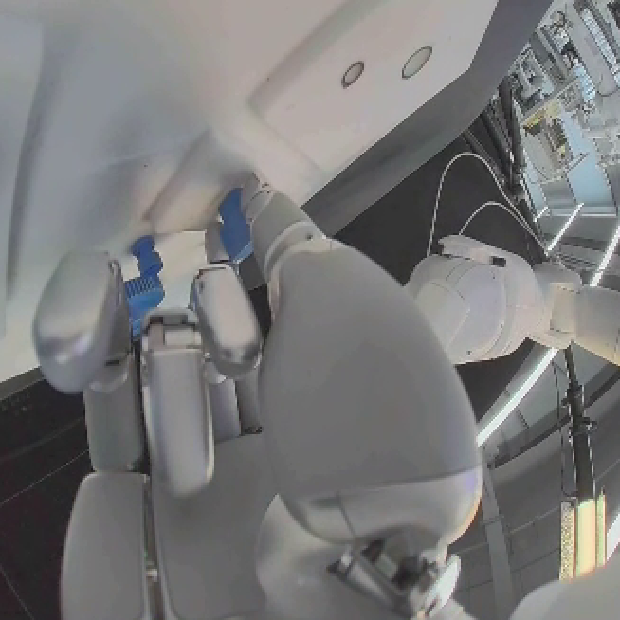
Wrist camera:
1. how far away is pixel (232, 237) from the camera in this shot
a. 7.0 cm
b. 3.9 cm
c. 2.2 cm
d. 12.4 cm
d
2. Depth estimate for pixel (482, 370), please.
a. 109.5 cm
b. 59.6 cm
a
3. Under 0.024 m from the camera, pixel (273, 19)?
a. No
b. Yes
a
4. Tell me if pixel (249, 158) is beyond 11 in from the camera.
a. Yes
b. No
b
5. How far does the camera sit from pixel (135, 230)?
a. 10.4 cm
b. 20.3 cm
a
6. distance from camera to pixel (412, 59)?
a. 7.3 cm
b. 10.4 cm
b
